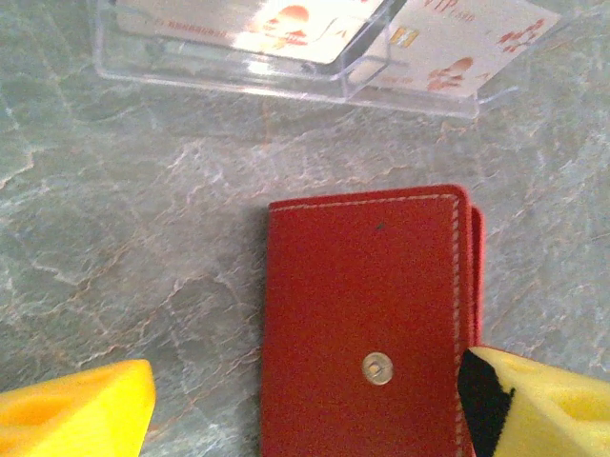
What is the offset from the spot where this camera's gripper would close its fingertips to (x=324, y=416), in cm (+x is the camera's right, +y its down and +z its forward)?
(0.7, 2.6, 2.8)

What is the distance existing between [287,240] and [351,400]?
0.06 metres

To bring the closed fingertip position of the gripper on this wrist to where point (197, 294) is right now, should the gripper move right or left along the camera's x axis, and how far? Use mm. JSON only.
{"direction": "left", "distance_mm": 38}

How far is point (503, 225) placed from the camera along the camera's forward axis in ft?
0.76

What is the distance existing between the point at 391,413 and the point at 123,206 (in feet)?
0.34

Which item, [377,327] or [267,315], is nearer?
[377,327]

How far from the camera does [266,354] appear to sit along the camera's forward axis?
0.14 m

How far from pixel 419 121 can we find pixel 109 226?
15.5 cm

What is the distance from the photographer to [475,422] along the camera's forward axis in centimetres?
8.5

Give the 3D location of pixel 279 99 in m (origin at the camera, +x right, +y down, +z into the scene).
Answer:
(-0.008, -0.053, 0.153)

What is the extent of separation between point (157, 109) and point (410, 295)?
10.3 centimetres

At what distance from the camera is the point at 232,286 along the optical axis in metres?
0.14

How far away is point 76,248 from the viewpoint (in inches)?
4.53

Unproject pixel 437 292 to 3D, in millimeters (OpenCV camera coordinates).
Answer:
(38, 18, 103)

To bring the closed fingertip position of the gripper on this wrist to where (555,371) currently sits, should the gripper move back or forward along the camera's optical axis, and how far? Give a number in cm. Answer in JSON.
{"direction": "back", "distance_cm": 1.8}

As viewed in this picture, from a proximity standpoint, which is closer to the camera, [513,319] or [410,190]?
[410,190]

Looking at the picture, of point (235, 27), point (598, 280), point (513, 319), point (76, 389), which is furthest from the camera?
point (598, 280)

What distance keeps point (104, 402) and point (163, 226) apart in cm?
6.6

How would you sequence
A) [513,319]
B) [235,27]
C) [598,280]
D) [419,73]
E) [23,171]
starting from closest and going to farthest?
[23,171], [235,27], [419,73], [513,319], [598,280]

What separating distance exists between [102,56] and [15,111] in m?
0.03

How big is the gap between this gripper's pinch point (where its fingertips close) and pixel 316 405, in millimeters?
38

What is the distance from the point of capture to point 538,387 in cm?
6.9

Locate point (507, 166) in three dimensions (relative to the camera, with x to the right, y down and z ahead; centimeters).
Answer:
(13.1, -4.0, 23.6)

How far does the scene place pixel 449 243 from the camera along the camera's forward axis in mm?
103

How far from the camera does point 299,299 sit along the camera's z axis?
0.427 feet

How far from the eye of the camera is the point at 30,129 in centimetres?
11.0

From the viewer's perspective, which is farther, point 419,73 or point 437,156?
point 437,156
